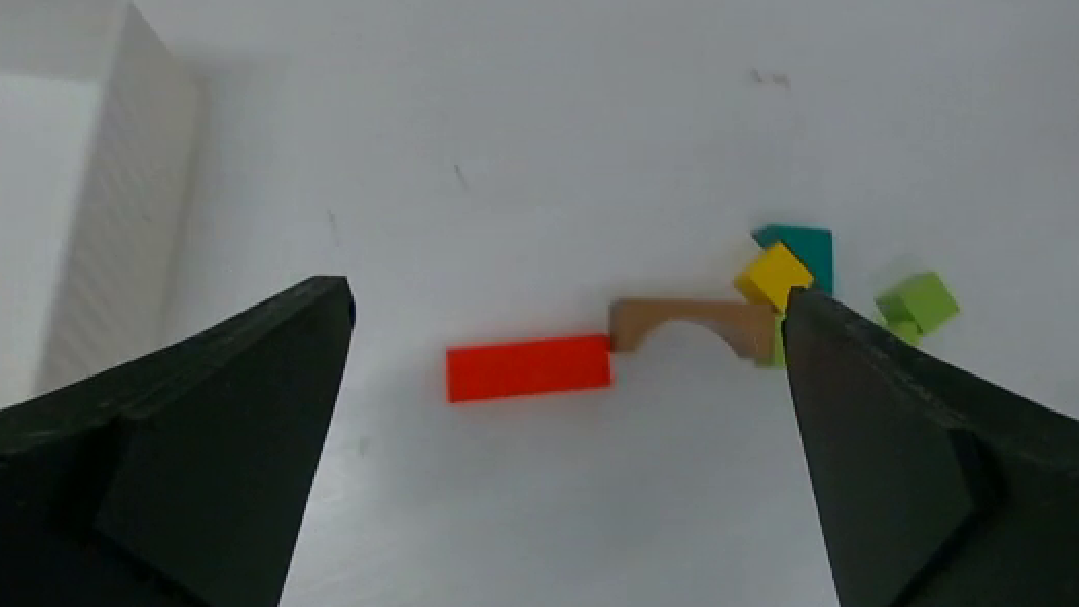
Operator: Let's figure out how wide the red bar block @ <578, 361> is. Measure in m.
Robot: For the red bar block @ <578, 361>, the width is 0.023m.
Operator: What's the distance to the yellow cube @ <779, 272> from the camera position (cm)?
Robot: The distance from the camera to the yellow cube @ <779, 272> is 38.8cm.
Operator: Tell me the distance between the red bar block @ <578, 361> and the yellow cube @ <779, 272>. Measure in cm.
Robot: As the crow flies, the red bar block @ <578, 361> to the yellow cube @ <779, 272> is 10.5cm.
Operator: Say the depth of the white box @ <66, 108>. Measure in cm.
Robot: The range from the camera to the white box @ <66, 108> is 37.0cm.
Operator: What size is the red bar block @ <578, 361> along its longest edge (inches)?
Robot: The physical length of the red bar block @ <578, 361> comes to roughly 2.9in.
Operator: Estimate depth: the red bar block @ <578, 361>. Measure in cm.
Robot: The z-distance from the camera to the red bar block @ <578, 361> is 37.1cm.
